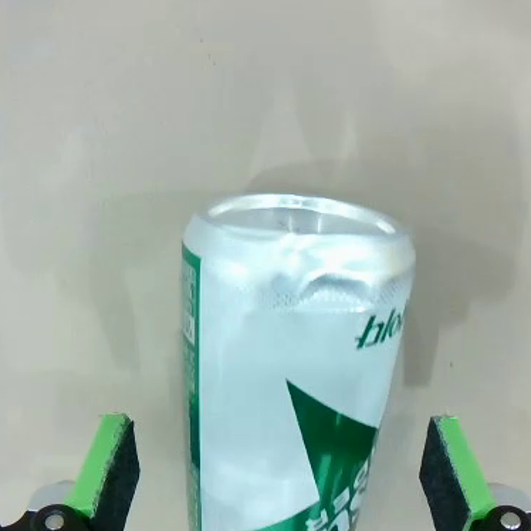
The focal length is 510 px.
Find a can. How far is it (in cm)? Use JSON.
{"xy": [297, 281], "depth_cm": 9.7}
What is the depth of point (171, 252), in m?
0.145
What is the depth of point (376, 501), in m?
0.184
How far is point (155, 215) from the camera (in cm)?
14.0
